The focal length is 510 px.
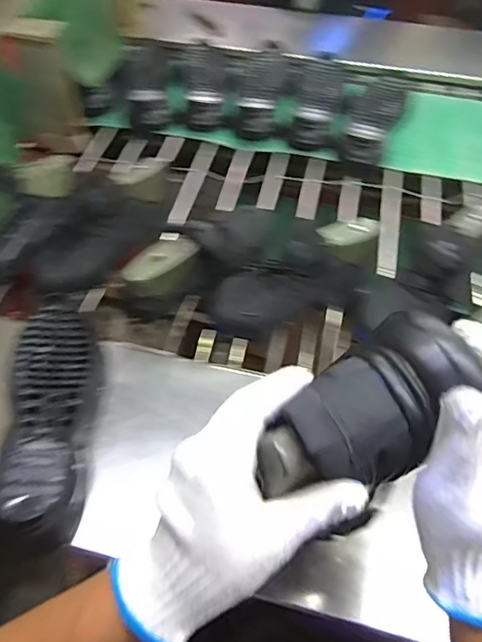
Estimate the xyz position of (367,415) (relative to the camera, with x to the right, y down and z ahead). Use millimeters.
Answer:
(75, 56, 308)

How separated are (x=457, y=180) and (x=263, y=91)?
43.4 cm

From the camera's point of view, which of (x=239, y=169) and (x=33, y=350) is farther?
(x=239, y=169)

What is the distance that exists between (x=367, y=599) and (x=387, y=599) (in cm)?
2.5

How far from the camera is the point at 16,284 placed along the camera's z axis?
2.389 feet

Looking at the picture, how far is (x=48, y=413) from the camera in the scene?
572 mm

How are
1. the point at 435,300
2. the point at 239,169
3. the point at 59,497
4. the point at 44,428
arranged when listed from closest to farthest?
the point at 59,497
the point at 44,428
the point at 435,300
the point at 239,169

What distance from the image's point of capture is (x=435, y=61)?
1.368m

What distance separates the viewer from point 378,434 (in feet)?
1.006

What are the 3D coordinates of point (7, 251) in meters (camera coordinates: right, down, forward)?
(-0.344, -0.102, 0.726)

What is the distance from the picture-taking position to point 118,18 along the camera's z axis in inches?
43.01

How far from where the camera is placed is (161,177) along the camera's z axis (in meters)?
0.775

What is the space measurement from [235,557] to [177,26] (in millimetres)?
1181

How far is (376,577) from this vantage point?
678 millimetres

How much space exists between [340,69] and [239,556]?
1020 mm

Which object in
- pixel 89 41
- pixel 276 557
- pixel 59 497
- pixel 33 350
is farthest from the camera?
pixel 89 41

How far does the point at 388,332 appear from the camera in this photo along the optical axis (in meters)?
0.358

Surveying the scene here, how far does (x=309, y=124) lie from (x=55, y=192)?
19.46 inches

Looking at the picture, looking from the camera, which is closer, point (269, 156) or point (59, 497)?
point (59, 497)

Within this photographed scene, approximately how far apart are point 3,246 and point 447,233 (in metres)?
0.617

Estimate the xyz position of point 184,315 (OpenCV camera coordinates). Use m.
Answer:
(-0.082, -0.009, 0.721)

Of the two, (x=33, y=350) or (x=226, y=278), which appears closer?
(x=33, y=350)

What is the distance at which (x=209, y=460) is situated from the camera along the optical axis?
0.309m
